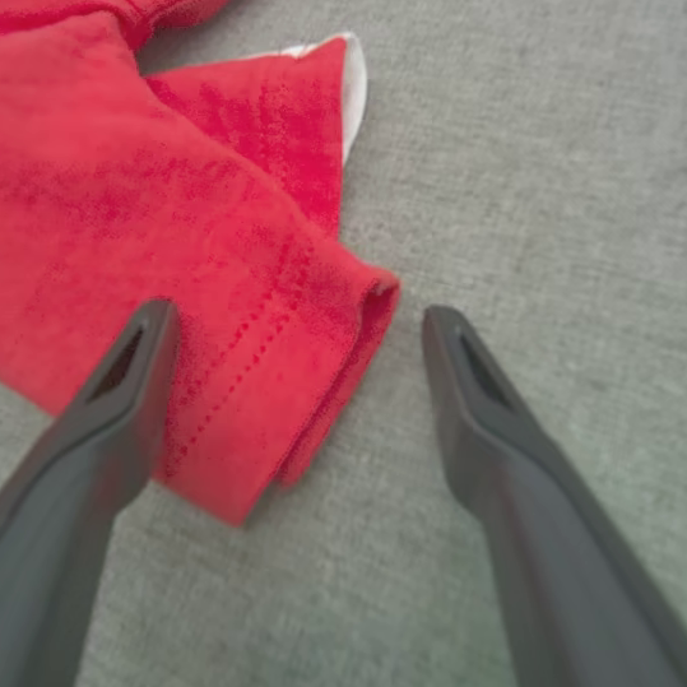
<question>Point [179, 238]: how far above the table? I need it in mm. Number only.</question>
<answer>18</answer>
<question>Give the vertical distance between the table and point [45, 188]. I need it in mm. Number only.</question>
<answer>30</answer>
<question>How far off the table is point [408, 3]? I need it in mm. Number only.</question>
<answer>0</answer>
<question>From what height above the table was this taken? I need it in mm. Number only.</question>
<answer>99</answer>
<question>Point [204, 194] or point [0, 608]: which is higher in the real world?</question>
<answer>point [0, 608]</answer>
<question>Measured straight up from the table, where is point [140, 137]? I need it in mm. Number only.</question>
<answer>27</answer>
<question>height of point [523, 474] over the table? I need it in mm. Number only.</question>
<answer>20</answer>
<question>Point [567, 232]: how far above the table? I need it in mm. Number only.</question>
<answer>0</answer>
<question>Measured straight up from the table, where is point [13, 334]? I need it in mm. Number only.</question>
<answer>21</answer>
